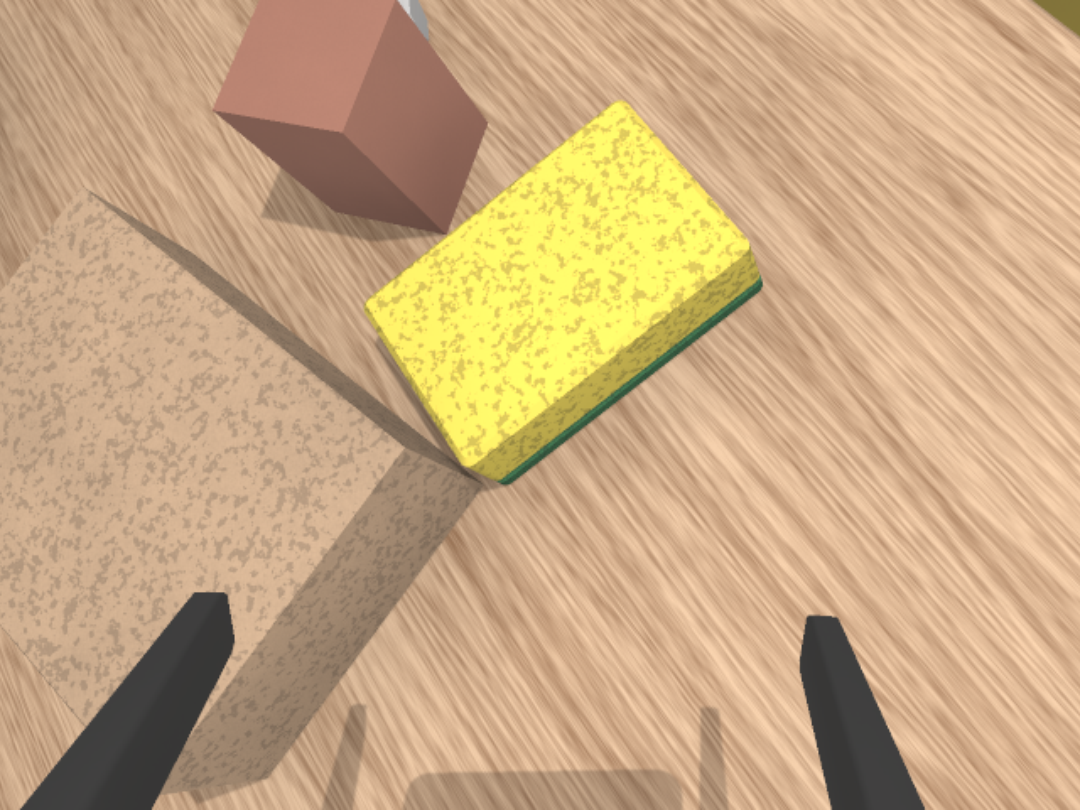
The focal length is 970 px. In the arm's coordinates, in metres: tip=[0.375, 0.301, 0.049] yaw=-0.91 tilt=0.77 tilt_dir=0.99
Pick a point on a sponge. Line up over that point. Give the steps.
Sponge: at (562, 294)
Spot straight below the gripper: (698, 653)
Gap right in the image ≈ -0.032 m
Gap up in the image ≈ 0.089 m
Image right, in the arm's axes = (cos(yaw), sin(yaw)) = (cos(-0.91), sin(-0.91)) = (0.614, -0.790)
Image up, in the arm's axes = (-sin(yaw), cos(yaw)) = (0.790, 0.614)
Move = gap right × image right + gap up × image up = -0.032 × (0.614, -0.790) + 0.089 × (0.790, 0.614) = (0.051, 0.080) m
New position = tip + move = (0.375, 0.301) + (0.051, 0.080) = (0.426, 0.381) m
Distance to move = √(0.051² + 0.080²) = 0.095 m
Lined up before the move (within 0.02 m)? 0.095 ≥ 0.02, so no
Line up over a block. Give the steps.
Block: at (355, 108)
Spot straight below the gripper: (698, 653)
Gap right in the image ≈ -0.079 m
Gap up in the image ≈ 0.131 m
Image right, in the arm's axes = (cos(yaw), sin(yaw)) = (cos(-0.91), sin(-0.91)) = (0.614, -0.790)
Image up, in the arm's axes = (-sin(yaw), cos(yaw)) = (0.790, 0.614)
Move = gap right × image right + gap up × image up = -0.079 × (0.614, -0.790) + 0.131 × (0.790, 0.614) = (0.055, 0.143) m
New position = tip + move = (0.375, 0.301) + (0.055, 0.143) = (0.430, 0.444) m
Distance to move = √(0.055² + 0.143²) = 0.153 m
Lined up before the move (within 0.02 m)? 0.153 ≥ 0.02, so no
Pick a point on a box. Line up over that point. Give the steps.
Box: at (167, 485)
Spot straight below the gripper: (698, 653)
Gap right in the image ≈ -0.128 m
Gap up in the image ≈ 0.036 m
Image right, in the arm's axes = (cos(yaw), sin(yaw)) = (cos(-0.91), sin(-0.91)) = (0.614, -0.790)
Image up, in the arm's axes = (-sin(yaw), cos(yaw)) = (0.790, 0.614)
Move = gap right × image right + gap up × image up = -0.128 × (0.614, -0.790) + 0.036 × (0.790, 0.614) = (-0.050, 0.123) m
New position = tip + move = (0.375, 0.301) + (-0.050, 0.123) = (0.325, 0.424) m
Distance to move = √((-0.050)² + 0.123²) = 0.133 m
Lined up before the move (within 0.02 m)? 0.133 ≥ 0.02, so no
